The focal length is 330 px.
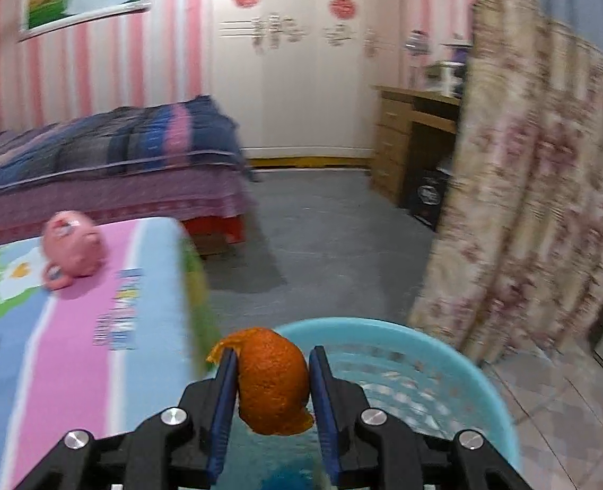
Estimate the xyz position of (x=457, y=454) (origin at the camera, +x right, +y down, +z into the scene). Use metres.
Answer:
(0.039, 0.048, 0.059)

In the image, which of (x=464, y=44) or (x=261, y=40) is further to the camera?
(x=261, y=40)

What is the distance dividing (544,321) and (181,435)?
111.2 cm

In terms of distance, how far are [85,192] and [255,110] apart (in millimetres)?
1646

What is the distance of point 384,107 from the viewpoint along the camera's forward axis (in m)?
1.973

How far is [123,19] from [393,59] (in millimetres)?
2394

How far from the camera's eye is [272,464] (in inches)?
12.26

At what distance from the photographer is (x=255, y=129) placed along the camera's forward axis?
2.388 m

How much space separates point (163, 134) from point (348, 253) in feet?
3.020

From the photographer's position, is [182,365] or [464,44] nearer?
[182,365]

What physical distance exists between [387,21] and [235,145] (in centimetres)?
213.9

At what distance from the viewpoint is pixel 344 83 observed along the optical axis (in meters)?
2.407

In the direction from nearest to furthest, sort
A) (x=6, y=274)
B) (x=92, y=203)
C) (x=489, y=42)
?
1. (x=6, y=274)
2. (x=489, y=42)
3. (x=92, y=203)

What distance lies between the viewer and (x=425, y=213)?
70.45 inches

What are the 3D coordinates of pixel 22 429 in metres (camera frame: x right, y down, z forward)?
(-0.230, 0.150, 0.162)

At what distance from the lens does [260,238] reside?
4.993 feet

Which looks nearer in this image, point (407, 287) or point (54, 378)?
point (54, 378)

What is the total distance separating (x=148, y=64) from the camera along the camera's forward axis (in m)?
2.381

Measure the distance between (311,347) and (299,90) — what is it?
2425 mm

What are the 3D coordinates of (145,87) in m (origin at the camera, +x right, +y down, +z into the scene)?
(-1.366, -1.466, 2.474)

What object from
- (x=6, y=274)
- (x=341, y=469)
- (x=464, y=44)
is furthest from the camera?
(x=464, y=44)

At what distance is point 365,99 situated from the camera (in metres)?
2.517

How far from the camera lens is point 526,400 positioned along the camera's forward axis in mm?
736
